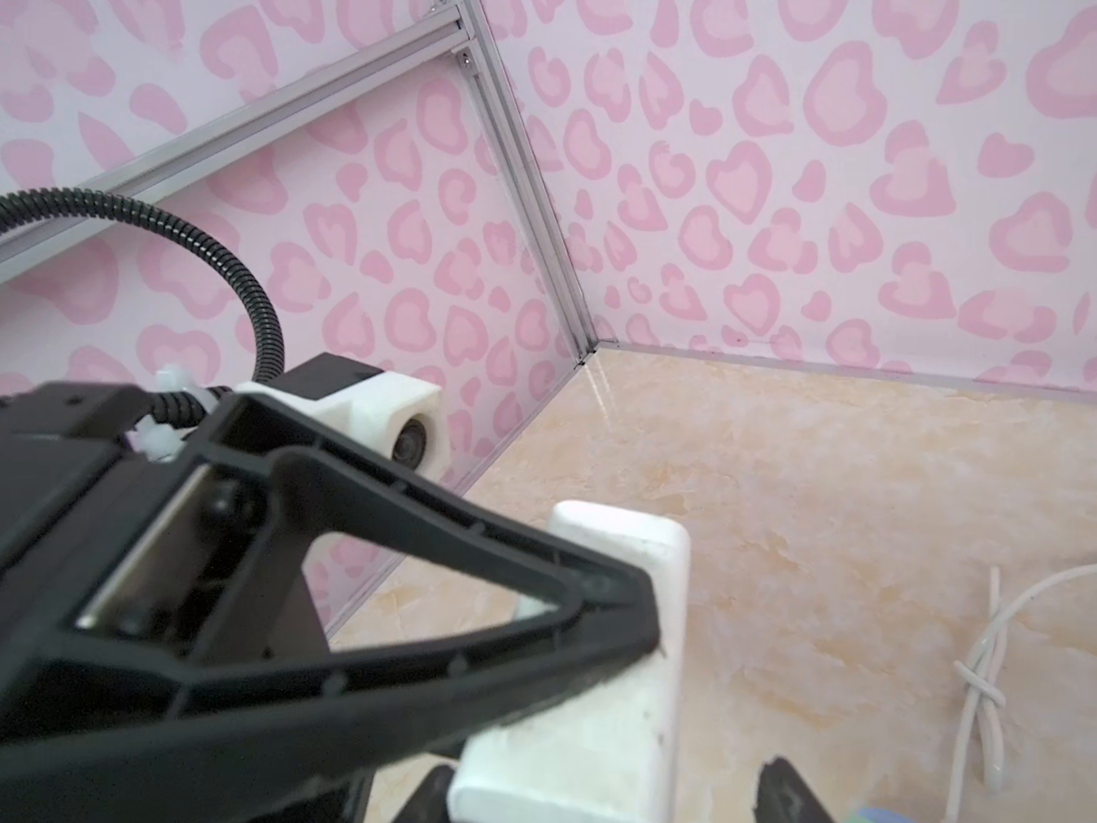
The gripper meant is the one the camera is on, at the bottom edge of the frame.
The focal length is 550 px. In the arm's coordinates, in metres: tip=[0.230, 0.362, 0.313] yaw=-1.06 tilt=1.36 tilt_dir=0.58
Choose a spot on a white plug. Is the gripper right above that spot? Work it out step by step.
White plug: pixel (591, 711)
Spot straight below the gripper: (598, 795)
Error right in the image ~ 0.006 m
Error up in the image ~ 0.002 m
Image right, in the arm's axes = (cos(yaw), sin(yaw)) = (cos(-1.06), sin(-1.06)) = (0.489, -0.872)
Image up, in the arm's axes = (-sin(yaw), cos(yaw)) = (0.872, 0.489)
Move = error right * image right + error up * image up = 0.006 * (0.489, -0.872) + 0.002 * (0.872, 0.489) = (0.005, -0.004) m
Target = tip + move = (0.230, 0.362) + (0.005, -0.004) = (0.235, 0.358) m
Length of the move = sqrt(0.005**2 + (-0.004)**2) = 0.006 m
Lined up (within 0.02 m)? 0.006 < 0.02, so yes
